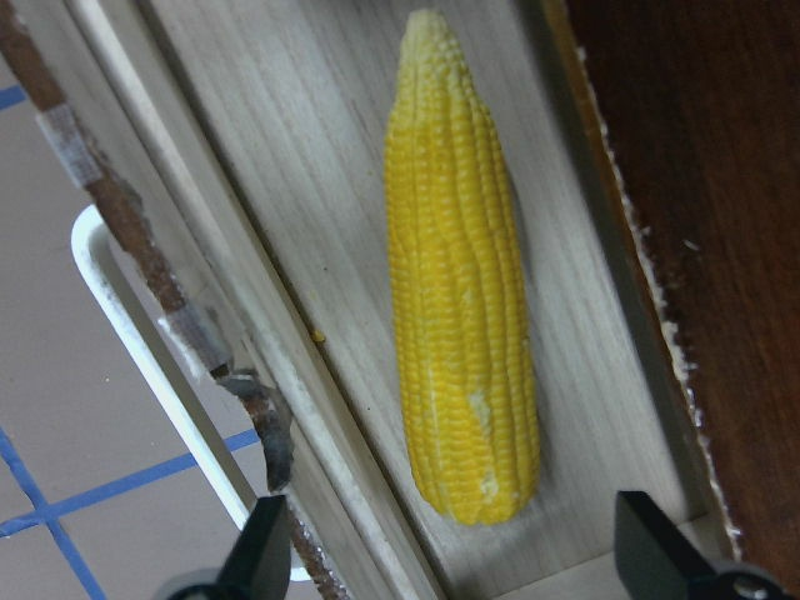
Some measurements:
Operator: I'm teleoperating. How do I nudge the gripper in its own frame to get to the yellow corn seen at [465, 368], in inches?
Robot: right by 0.4 inches / up by 1.2 inches / forward by 1.8 inches
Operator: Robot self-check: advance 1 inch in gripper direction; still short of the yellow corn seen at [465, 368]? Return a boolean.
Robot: true
